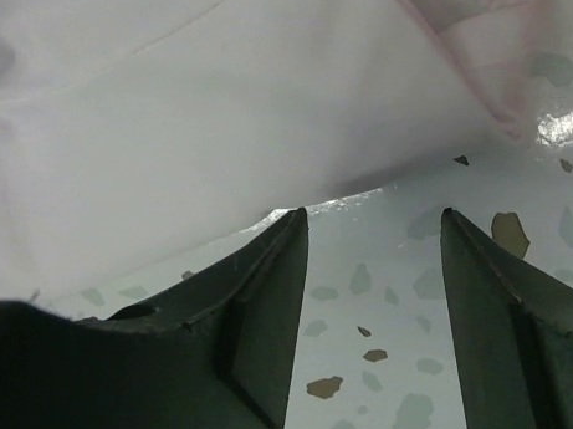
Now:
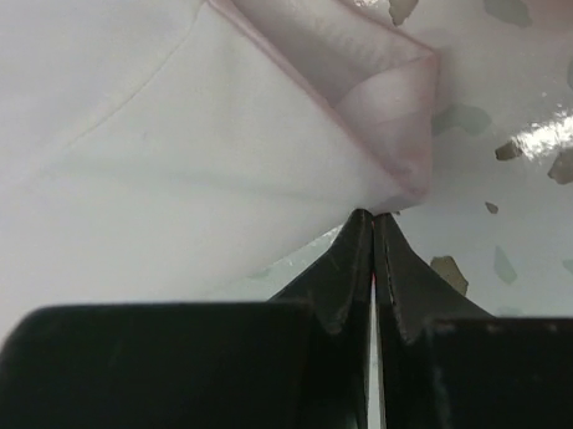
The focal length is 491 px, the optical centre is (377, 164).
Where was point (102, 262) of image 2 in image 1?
[149, 191]
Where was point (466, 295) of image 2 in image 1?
[525, 257]
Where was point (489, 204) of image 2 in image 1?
[563, 161]
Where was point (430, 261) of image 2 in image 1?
[493, 218]
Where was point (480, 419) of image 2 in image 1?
on the gripper
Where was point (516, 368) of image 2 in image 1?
on the gripper
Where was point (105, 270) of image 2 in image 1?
[151, 199]
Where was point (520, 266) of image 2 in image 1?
out of view
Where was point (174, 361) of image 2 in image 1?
on the gripper
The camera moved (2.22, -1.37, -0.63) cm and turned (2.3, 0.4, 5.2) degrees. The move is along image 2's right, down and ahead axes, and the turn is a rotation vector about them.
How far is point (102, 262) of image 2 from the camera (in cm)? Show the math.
Match in image 1: (149, 191)
Lens distortion: small
Corrected for the turn = (149, 191) rotated by (-2.3, -0.4, -5.2) degrees = (148, 232)
Disparity in x = 148 - 102 = 46 px
Pixels from centre = 148 - 377 = -229 px
Depth = (focal length × move right - pixels from centre × move ahead) / disparity = (491 × 2.22 - (-229) × (-0.63)) / 46 = (1090.02 - 144.27) / 46 = 945.75 / 46 = 20.6 cm
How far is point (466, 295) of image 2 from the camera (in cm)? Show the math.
Match in image 1: (525, 257)
Lens distortion: small
Corrected for the turn = (525, 257) rotated by (-2.3, -0.4, -5.2) degrees = (531, 264)
Disparity in x = 531 - 466 = 65 px
Pixels from centre = 531 - 377 = 154 px
Depth = (focal length × move right - pixels from centre × move ahead) / disparity = (491 × 2.22 - 154 × (-0.63)) / 65 = (1090.02 - (-97.02)) / 65 = 1187.04 / 65 = 18.3 cm
